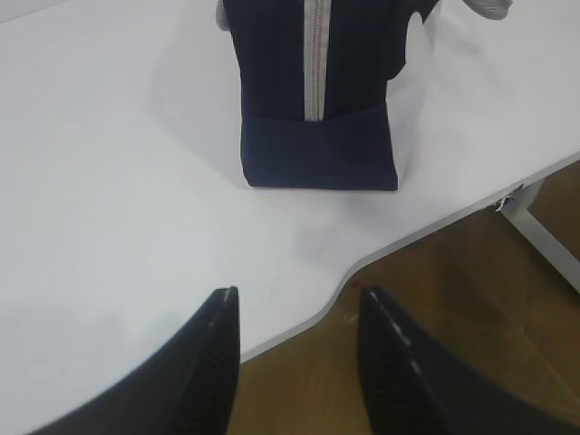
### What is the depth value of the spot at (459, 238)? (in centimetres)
Around 121.2 cm

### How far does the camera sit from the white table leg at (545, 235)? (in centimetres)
Around 117.3 cm

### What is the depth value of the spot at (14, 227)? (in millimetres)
Around 378 mm

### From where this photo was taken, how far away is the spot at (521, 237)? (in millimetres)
Around 1195 mm

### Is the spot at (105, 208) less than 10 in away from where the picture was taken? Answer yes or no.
No

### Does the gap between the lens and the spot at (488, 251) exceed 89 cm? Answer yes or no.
Yes

